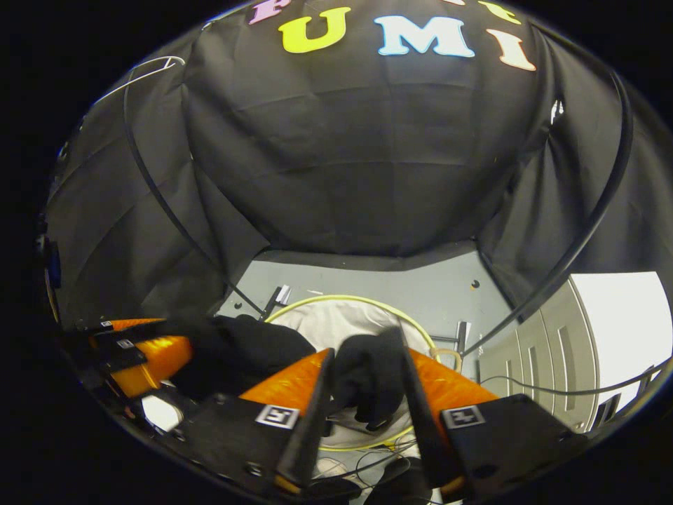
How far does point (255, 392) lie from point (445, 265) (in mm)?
966

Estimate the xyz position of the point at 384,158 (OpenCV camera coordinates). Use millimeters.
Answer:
(146, -348, 660)

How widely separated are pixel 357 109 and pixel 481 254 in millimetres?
893

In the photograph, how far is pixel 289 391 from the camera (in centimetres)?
9.0

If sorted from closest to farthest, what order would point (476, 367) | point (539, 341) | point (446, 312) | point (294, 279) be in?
point (539, 341) < point (476, 367) < point (446, 312) < point (294, 279)

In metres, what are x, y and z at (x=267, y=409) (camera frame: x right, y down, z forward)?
(-0.031, 0.070, 0.065)

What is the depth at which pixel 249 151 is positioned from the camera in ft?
2.279

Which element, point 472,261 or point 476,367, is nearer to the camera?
point 476,367

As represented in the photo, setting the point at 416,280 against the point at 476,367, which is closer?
the point at 476,367

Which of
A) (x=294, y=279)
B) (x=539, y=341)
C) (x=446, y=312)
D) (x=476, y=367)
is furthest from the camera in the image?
(x=294, y=279)

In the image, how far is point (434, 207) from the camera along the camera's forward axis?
0.778m

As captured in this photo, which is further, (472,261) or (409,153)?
(472,261)

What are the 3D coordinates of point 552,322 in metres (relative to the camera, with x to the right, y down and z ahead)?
(0.390, 0.149, 0.246)

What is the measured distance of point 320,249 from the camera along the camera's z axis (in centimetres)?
102.3

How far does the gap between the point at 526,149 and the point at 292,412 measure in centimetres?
101.6

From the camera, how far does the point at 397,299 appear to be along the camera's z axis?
0.824 metres

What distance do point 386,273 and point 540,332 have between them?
26.34 inches

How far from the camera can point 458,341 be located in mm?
655

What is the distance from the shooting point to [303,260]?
103.5 cm

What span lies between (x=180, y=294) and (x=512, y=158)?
1414 mm

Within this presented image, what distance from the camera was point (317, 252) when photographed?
3.408 ft

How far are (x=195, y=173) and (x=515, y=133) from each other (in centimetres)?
123.6

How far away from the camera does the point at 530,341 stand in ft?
0.988
